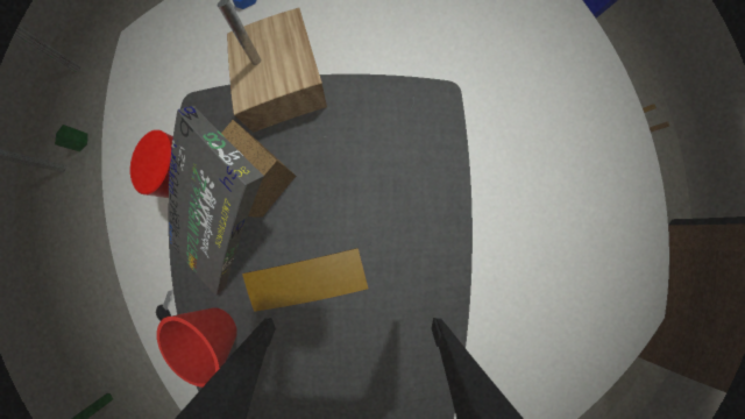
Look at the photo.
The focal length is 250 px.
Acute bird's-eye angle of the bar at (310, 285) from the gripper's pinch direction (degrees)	13°
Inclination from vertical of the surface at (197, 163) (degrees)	53°
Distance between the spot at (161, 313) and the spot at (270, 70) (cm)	24.0 centimeters
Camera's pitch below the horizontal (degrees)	85°
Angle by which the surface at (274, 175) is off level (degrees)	90°
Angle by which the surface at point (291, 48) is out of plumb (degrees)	90°
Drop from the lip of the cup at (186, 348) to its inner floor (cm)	5.0 centimeters
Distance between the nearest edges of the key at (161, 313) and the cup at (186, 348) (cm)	3.9 centimeters
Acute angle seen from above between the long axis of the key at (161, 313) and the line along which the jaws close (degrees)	55°
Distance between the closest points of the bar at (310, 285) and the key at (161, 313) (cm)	8.6 centimeters
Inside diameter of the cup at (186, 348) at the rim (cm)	5.1 centimeters
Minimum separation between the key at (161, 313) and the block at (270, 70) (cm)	16.4 centimeters
